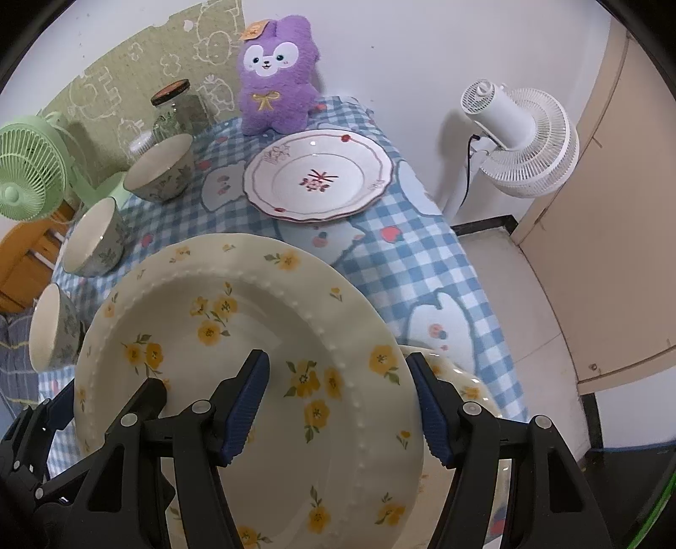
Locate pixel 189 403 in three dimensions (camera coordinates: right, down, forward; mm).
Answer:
(-83, 64, 120)

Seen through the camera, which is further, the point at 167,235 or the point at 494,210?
the point at 494,210

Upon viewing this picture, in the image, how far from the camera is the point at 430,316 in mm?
228

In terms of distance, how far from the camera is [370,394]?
0.09m

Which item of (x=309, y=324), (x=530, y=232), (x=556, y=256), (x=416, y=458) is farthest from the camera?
(x=530, y=232)

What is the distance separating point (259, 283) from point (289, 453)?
0.08 metres

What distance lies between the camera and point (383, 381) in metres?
0.09

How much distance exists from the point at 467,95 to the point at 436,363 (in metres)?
0.52

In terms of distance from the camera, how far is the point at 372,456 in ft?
0.27

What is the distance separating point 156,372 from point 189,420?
8.7 centimetres

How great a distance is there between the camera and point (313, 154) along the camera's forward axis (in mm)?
324

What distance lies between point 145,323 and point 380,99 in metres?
0.59

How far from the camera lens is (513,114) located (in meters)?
0.33

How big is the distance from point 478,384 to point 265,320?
0.505ft

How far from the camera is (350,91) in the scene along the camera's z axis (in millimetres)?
426

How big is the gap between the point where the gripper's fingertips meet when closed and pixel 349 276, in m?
0.13

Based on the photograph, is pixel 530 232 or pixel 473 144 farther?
pixel 530 232

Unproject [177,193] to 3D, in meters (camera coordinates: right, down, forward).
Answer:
(-0.230, -0.140, 0.310)

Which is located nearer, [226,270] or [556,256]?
[226,270]

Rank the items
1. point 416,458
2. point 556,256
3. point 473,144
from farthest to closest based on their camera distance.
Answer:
1. point 556,256
2. point 473,144
3. point 416,458

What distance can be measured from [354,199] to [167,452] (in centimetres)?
27.9

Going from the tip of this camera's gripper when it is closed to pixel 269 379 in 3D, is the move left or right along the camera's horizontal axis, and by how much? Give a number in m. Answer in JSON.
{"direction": "left", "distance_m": 0.034}

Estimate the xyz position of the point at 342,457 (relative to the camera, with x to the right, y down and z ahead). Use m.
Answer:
(0.003, 0.068, 0.090)

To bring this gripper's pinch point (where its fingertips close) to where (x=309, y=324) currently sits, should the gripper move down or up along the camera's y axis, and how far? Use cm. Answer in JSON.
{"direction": "up", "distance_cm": 2.2}

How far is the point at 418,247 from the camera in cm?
25.9

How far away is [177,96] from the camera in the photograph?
0.26m

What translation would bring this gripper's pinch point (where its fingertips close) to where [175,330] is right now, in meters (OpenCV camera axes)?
(-0.095, -0.013, 0.001)
